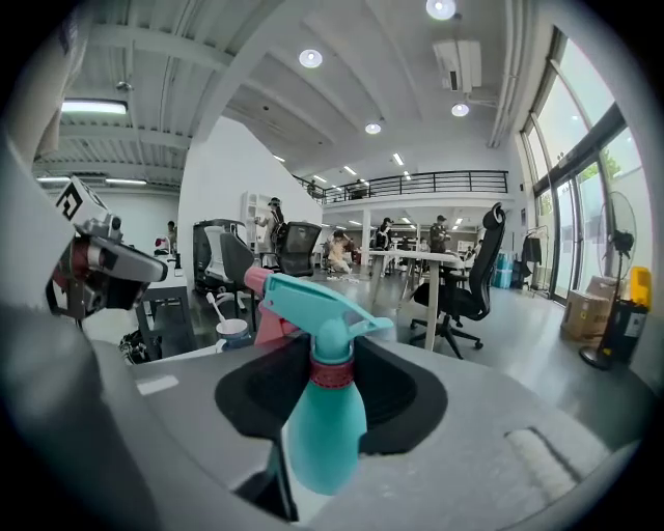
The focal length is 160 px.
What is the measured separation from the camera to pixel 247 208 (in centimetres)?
302.8

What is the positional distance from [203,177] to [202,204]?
0.47m

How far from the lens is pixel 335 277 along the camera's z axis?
3.66m

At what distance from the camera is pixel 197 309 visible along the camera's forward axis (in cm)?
136.9

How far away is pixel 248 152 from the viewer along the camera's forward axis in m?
2.88

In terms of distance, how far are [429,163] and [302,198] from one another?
4.57 metres

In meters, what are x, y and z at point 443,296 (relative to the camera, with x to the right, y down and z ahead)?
(0.830, 0.253, 1.026)

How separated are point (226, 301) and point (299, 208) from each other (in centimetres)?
334.0

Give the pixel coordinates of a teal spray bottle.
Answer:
(326, 425)

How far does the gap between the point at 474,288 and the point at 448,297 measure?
0.672 ft

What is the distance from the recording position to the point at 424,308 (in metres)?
0.80

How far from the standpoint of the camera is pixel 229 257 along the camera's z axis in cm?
110.2

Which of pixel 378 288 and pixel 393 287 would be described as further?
pixel 393 287

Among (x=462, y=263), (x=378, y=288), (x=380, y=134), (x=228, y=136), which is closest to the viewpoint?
(x=378, y=288)

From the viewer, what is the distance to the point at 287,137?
18.287 ft

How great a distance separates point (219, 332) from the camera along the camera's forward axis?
0.906 ft

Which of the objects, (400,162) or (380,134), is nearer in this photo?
(380,134)

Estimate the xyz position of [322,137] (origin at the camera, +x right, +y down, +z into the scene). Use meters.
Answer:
(-0.449, -5.279, 5.606)
